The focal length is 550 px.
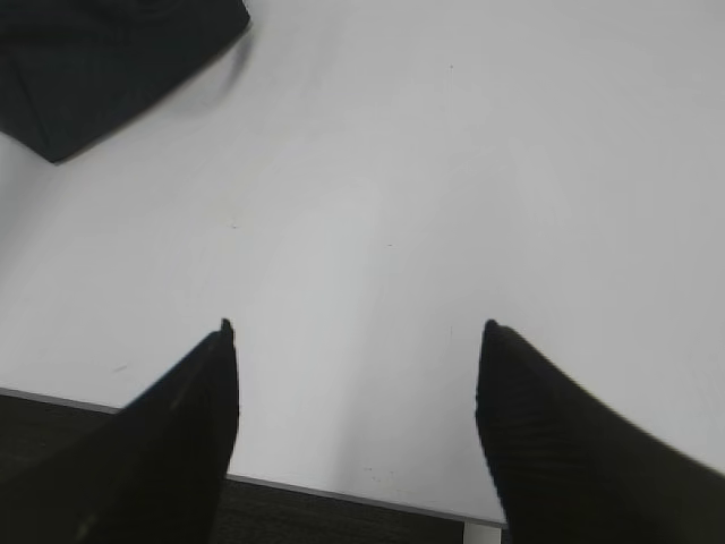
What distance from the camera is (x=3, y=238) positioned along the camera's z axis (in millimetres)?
401

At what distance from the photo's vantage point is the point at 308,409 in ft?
1.106

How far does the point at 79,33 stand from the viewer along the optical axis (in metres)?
0.393

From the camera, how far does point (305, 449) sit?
12.75 inches

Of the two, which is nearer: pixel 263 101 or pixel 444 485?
pixel 444 485

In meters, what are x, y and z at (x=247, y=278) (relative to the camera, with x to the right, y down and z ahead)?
(-0.082, 0.019, 0.387)

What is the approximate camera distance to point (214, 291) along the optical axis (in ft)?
1.248

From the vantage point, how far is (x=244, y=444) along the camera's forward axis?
12.79 inches

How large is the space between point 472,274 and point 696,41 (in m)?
0.363

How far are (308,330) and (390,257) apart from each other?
80mm

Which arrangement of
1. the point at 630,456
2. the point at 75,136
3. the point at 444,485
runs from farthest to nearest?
the point at 75,136 → the point at 444,485 → the point at 630,456

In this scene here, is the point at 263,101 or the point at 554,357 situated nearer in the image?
the point at 554,357

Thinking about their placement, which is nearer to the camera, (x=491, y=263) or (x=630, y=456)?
(x=630, y=456)

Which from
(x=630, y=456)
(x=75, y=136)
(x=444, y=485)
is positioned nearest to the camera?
(x=630, y=456)

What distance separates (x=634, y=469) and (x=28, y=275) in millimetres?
411

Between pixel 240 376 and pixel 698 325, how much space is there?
0.300 metres

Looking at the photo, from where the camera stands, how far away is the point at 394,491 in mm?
312

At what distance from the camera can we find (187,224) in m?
0.412

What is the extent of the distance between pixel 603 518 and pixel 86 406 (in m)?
0.341

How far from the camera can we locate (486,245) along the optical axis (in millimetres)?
406

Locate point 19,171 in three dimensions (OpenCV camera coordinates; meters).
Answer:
(-0.269, -0.062, 0.436)

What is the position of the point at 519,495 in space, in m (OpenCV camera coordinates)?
(0.027, 0.043, 0.098)

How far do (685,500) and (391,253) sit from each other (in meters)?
0.339
